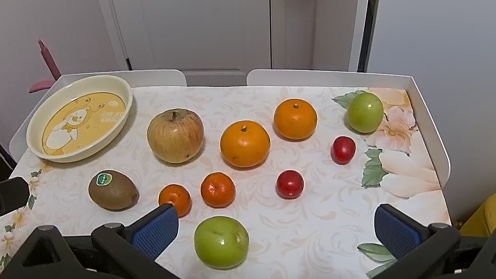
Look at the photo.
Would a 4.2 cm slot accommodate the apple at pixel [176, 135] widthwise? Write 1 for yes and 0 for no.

0

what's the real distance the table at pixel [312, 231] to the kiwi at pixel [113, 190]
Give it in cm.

about 23.2 cm

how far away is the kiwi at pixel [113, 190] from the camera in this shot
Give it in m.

about 0.318 m

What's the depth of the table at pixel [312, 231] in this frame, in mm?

about 320 mm

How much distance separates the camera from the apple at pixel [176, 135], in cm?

about 35.0 cm

